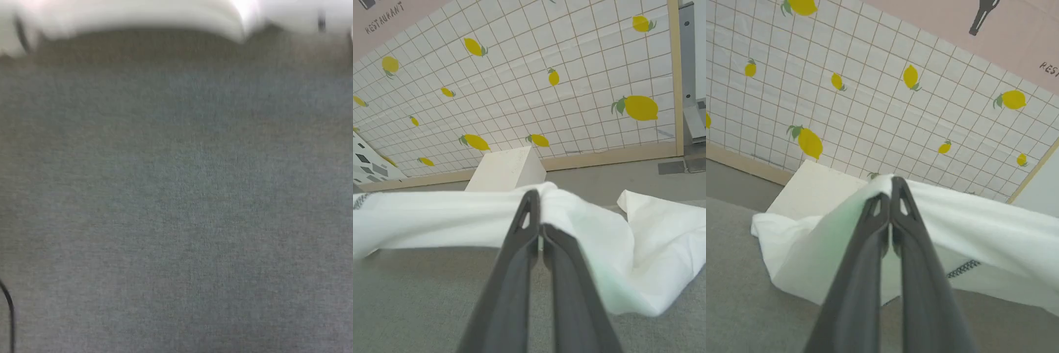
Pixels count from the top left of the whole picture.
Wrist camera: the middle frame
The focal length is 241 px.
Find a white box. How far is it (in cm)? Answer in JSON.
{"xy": [508, 170], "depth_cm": 83.3}
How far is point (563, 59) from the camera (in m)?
0.620
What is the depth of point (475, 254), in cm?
32.7
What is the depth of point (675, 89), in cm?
59.8
